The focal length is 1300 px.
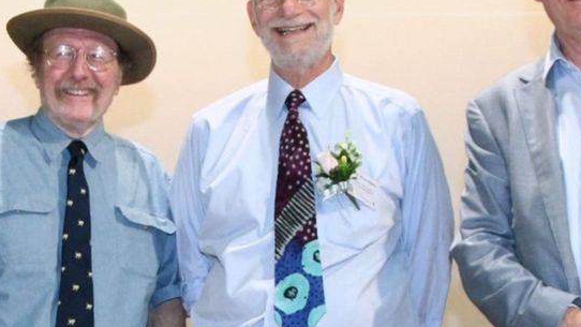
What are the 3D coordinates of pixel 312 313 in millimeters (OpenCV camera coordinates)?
(55, 377, 3265)

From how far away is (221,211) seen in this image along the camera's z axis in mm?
3445

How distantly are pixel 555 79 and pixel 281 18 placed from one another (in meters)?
0.74

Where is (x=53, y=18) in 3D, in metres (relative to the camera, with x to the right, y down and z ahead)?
(-0.64, -0.39, 3.54)

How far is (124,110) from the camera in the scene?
187 inches

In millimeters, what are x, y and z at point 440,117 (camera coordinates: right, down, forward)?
(542, -167, 4694)

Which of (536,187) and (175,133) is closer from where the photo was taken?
(536,187)

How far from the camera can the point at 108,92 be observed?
11.7ft

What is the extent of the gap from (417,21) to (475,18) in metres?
0.21

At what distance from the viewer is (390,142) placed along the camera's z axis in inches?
137

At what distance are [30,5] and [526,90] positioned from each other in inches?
82.4

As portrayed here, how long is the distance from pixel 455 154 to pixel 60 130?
1687mm

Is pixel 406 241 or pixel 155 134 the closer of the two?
pixel 406 241

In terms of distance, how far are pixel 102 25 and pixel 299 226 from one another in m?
0.78

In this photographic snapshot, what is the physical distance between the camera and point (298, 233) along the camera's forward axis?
11.0 feet

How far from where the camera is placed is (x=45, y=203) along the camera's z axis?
11.3ft

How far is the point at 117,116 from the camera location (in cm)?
474

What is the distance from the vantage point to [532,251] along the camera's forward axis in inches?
124

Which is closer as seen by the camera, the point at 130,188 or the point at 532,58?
the point at 130,188

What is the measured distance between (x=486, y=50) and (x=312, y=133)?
141cm

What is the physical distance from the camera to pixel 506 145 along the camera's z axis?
10.7ft
